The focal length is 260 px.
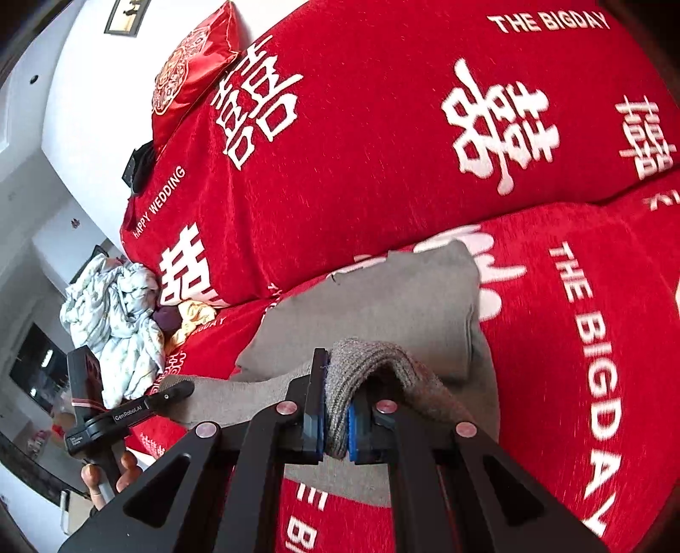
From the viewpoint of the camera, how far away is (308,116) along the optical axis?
0.374m

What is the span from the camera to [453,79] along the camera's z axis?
0.259m

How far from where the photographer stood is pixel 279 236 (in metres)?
0.523

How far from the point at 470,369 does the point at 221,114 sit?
63.6 centimetres

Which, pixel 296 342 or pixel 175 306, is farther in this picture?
pixel 175 306

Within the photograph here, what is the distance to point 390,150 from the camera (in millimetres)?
353

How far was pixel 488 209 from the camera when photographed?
1.177 feet

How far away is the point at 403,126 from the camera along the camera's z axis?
0.326 metres

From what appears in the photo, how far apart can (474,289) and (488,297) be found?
0.020 meters

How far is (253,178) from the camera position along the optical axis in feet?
1.587

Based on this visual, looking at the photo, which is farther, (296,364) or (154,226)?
(154,226)

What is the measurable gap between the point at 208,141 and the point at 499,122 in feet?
1.981

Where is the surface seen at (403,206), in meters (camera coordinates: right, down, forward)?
(0.113, -0.134, 0.398)

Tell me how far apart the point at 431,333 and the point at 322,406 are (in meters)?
0.213

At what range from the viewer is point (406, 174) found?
36.3 centimetres

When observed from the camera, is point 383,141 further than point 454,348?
Yes

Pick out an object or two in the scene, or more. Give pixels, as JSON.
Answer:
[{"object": "red embroidered cushion", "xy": [191, 72]}]

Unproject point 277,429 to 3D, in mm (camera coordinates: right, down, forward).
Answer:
(-17, 42, 70)
